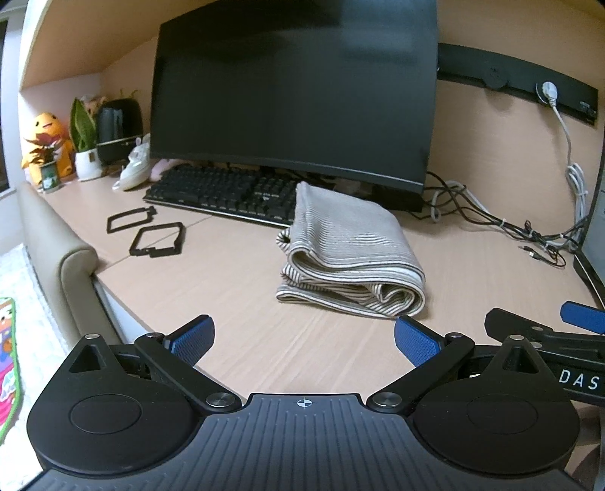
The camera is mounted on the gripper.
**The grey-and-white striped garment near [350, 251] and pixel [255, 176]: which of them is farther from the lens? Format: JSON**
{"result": "pixel [255, 176]"}

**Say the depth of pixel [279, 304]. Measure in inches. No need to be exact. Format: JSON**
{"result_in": 12}

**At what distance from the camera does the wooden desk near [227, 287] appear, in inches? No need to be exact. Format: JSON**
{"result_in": 13}

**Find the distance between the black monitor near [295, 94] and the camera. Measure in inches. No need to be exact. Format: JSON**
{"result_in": 18}

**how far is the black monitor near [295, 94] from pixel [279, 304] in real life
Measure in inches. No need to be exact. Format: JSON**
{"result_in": 14}

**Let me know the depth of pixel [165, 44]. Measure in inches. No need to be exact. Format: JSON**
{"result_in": 22}

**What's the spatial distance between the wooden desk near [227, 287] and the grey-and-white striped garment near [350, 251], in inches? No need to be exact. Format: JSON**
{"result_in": 6}

